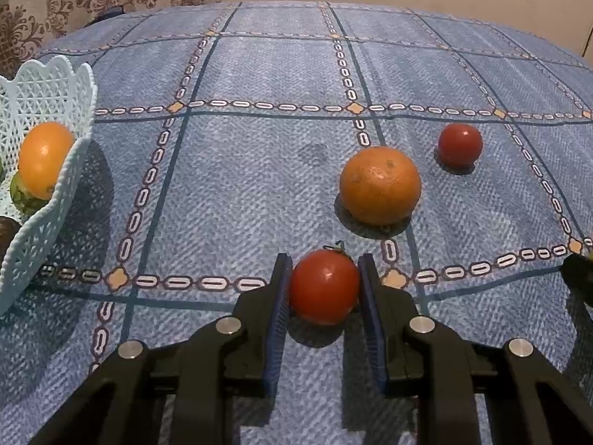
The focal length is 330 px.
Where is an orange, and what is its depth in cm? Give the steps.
Position in the image: (380, 181)
Edge pixels: (339, 186), (421, 186)
Apparent size = 421 - 339 = 82 px
Actual size ≈ 3.8 cm
Depth = focal length · actual size / apparent size = 330 · 3.8 / 82 = 15.3 cm
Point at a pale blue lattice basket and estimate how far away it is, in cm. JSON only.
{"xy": [65, 104], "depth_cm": 16.0}
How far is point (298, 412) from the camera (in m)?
0.098
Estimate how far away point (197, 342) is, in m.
0.068
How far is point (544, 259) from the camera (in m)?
0.150
